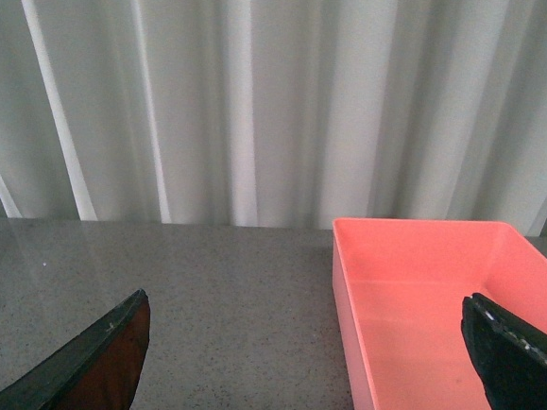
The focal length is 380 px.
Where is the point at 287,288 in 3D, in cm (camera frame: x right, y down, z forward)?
(2.0, 12.2, 54.4)

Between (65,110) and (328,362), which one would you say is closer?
(328,362)

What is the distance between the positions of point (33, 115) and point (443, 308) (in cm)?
73.2

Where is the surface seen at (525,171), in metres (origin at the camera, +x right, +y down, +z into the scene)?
(0.419, -0.056, 0.628)

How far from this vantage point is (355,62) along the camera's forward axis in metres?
0.569

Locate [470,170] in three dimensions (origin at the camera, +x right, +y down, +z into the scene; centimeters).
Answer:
(33.7, -5.9, 64.6)

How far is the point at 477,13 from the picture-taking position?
0.525 meters

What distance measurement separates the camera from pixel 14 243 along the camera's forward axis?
0.647m

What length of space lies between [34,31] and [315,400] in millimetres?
627

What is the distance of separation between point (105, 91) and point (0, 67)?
0.551 feet

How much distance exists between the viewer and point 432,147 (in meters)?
0.633

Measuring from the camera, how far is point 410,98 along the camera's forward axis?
2.020 ft

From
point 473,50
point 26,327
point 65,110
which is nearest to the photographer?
point 26,327

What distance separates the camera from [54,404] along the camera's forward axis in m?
0.063

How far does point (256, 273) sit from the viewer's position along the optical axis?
576mm

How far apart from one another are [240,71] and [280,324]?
37.5cm

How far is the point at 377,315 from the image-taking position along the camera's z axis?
1.619 ft

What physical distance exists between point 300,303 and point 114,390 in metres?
0.450

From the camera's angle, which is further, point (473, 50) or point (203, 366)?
point (473, 50)

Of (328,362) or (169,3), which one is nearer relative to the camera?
(328,362)

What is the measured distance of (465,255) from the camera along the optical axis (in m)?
0.538

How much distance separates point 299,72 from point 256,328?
1.275ft

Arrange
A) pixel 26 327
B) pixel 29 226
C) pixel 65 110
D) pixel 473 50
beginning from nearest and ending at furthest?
pixel 26 327, pixel 473 50, pixel 65 110, pixel 29 226
